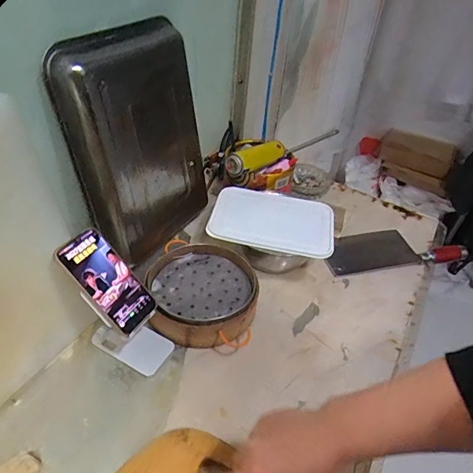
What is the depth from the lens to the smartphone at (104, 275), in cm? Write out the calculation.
Edge pixels: (70, 239), (140, 326)
Physical size across the line of sight ≈ 15.0 cm
Size in the image = √((140 - 70)² + (326 - 239)²) = 112 px
Focal length ≈ 420 px
Distance = focal length × physical size / size in the image = 420 × 15.0 / 112 = 56.2 cm
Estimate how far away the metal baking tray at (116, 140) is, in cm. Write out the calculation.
Edge pixels: (84, 34), (143, 261)
Physical size across the line of sight ≈ 38.5 cm
Size in the image = √((143 - 84)² + (261 - 34)²) = 235 px
Distance = focal length × physical size / size in the image = 420 × 38.5 / 235 = 68.8 cm
